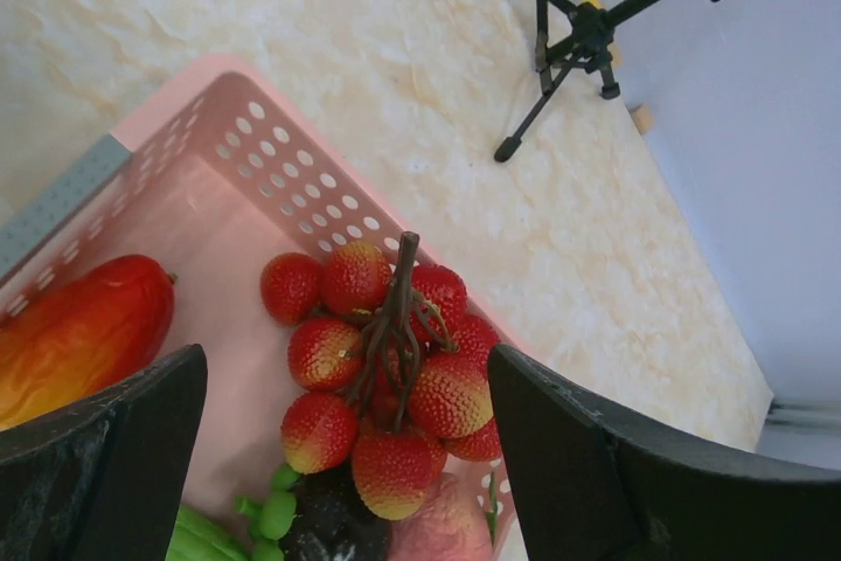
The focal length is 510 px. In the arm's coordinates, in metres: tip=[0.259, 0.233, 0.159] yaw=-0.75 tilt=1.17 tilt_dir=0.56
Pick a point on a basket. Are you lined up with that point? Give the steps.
Basket: at (213, 186)
Spot straight below the gripper: (211, 373)
Offset right in the image ≈ -0.008 m
Offset up in the image ≈ 0.101 m
Image right, in the arm's axes = (cos(yaw), sin(yaw)) = (cos(-0.75), sin(-0.75)) = (0.732, -0.682)
Image up, in the arm's axes = (-sin(yaw), cos(yaw)) = (0.682, 0.732)
Move = offset right × image right + offset up × image up = -0.008 × (0.732, -0.682) + 0.101 × (0.682, 0.732) = (0.063, 0.079) m
Goal = tip + move = (0.259, 0.233) + (0.063, 0.079) = (0.322, 0.312) m
Length of the move = √(0.063² + 0.079²) = 0.101 m
Lined up (within 0.02 m)? 0.101 ≥ 0.02, so no
